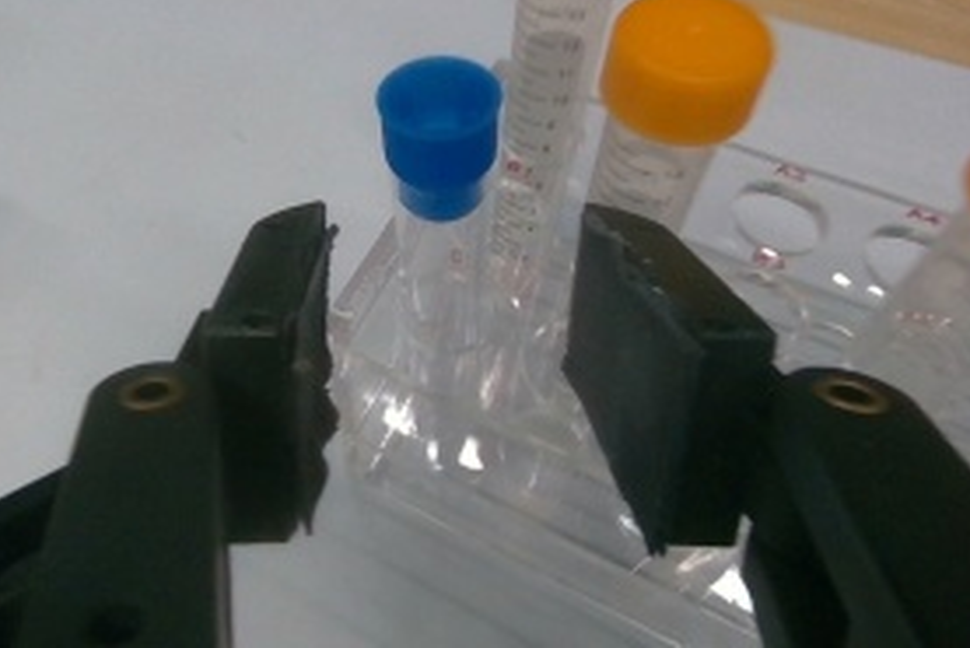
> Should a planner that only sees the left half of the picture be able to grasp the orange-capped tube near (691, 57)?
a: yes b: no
b
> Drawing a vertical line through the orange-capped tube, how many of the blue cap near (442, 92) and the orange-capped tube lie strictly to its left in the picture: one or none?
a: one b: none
a
